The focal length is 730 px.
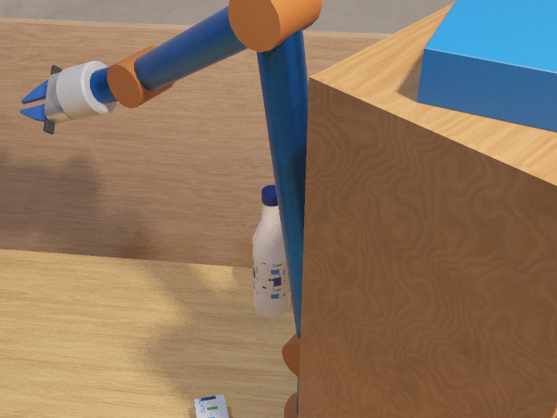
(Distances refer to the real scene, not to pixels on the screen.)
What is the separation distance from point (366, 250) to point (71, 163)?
1.004m

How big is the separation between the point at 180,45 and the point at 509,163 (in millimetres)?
448

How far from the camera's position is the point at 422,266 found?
0.560 metres

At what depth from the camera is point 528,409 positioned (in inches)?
21.64

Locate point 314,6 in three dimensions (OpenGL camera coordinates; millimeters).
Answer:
(33, 188, -679)

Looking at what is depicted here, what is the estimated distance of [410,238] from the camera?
0.555 m

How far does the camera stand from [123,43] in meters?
1.287

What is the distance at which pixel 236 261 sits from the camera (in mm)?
1584

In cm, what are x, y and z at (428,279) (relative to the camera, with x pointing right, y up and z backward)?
(11.5, -5.4, -56.1)

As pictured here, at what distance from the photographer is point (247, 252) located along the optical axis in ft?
5.134

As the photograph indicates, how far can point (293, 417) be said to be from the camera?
986 mm

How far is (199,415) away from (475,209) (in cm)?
61.3

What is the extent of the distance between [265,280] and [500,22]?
0.675 m

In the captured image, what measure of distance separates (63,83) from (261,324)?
480 mm

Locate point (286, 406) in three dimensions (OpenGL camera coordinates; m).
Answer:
(0.010, -0.270, -1.003)

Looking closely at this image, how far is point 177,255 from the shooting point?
5.224ft

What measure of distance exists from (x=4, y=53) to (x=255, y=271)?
24.88 inches

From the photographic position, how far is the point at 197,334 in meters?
1.147
